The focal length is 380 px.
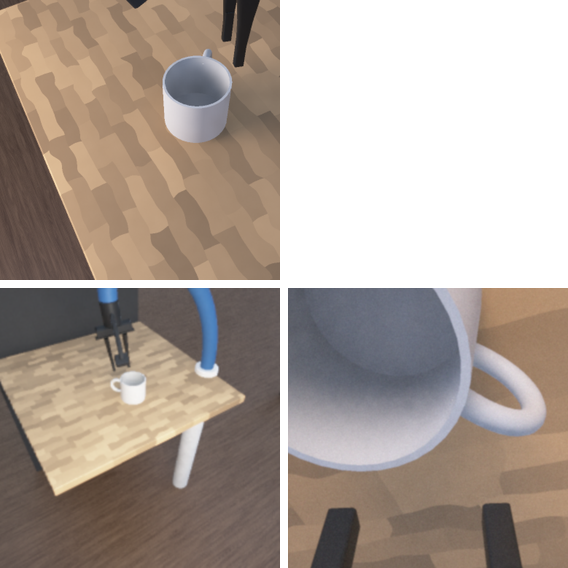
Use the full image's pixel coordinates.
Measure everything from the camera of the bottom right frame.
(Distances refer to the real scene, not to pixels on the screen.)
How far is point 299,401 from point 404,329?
0.199ft

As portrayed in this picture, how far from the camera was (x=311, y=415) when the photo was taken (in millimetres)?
158

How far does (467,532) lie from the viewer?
26.5 cm

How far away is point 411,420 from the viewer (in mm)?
157

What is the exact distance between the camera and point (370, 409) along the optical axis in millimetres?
172

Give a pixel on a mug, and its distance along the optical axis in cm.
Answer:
[365,336], 19.0 cm

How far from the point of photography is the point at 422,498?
25.3cm

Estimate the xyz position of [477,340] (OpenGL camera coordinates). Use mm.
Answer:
(25, 43, -185)

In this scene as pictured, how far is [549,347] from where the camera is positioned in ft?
0.595

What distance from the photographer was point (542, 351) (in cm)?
18.3

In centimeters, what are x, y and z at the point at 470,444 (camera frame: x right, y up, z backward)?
(2.5, -1.0, -22.2)

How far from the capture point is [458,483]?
241 millimetres
